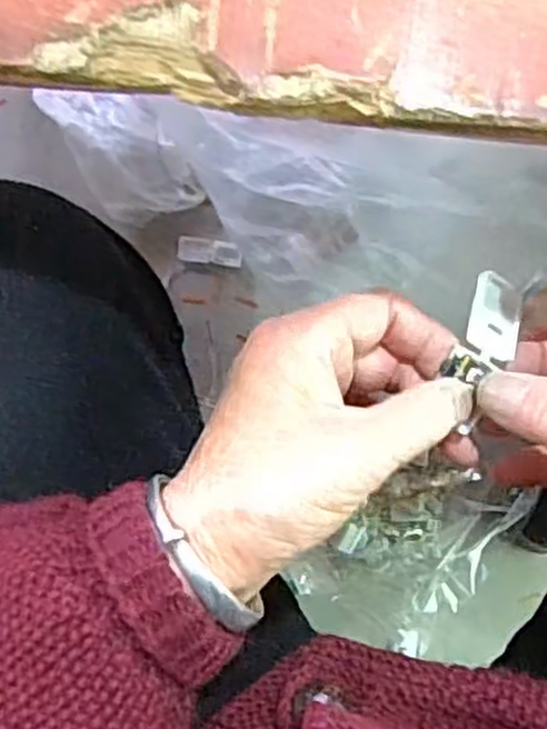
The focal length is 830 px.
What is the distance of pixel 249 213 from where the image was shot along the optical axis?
27.43 inches

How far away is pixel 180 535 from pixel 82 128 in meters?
0.56

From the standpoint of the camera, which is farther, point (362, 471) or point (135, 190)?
point (135, 190)

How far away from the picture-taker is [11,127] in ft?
2.59

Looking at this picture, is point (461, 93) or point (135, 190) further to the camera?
point (135, 190)

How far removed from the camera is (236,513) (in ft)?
0.78

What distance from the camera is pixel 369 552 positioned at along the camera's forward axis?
0.68 meters

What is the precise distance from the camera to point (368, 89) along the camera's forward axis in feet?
0.71

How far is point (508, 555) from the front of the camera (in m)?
0.71

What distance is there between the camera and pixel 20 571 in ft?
0.79

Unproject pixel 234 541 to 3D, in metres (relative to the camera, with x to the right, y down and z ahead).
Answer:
(-0.011, 0.053, 0.240)

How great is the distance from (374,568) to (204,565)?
1.519 feet

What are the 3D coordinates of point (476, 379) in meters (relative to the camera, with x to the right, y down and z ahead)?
(0.070, 0.006, 0.286)

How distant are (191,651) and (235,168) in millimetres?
489

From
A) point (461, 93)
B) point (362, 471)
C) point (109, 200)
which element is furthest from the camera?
point (109, 200)

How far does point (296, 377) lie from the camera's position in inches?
10.18

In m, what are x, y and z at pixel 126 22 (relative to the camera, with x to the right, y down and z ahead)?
(-0.036, -0.083, 0.221)

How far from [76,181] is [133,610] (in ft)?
1.88

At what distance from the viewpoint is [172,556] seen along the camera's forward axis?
240 millimetres

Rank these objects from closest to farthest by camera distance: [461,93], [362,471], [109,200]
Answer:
[461,93] < [362,471] < [109,200]

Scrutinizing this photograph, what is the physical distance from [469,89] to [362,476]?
10.9 centimetres

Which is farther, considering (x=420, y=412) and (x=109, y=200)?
(x=109, y=200)

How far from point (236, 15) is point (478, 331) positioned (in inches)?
5.09
